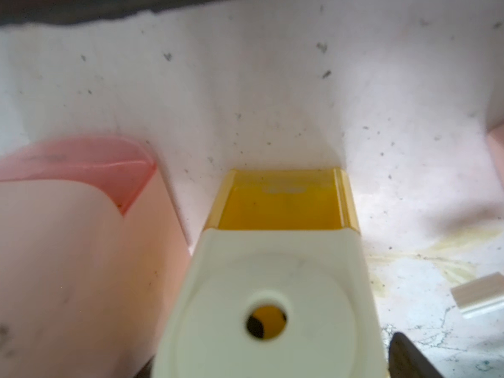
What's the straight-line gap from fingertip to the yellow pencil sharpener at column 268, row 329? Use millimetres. 38 mm
